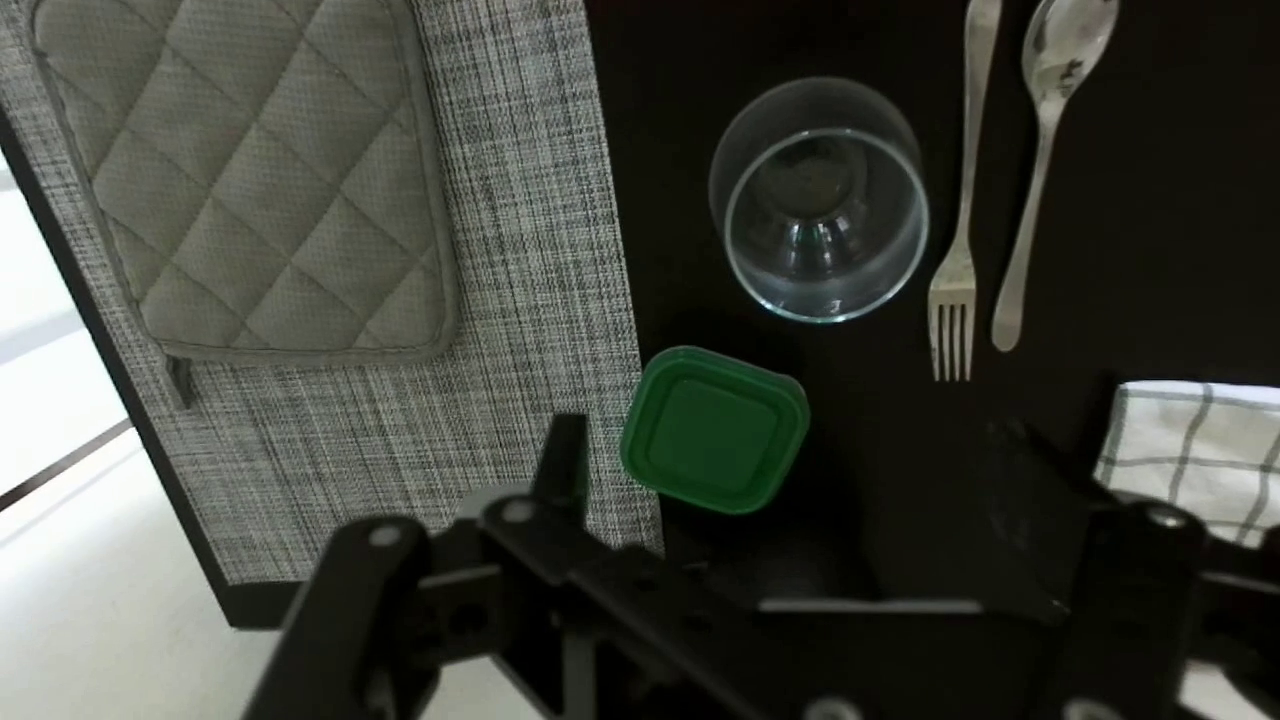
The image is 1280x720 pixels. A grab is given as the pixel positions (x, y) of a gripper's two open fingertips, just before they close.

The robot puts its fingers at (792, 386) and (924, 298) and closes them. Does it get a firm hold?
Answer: No

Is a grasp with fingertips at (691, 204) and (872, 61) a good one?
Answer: No

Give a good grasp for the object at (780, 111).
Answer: [[737, 285], [928, 155]]

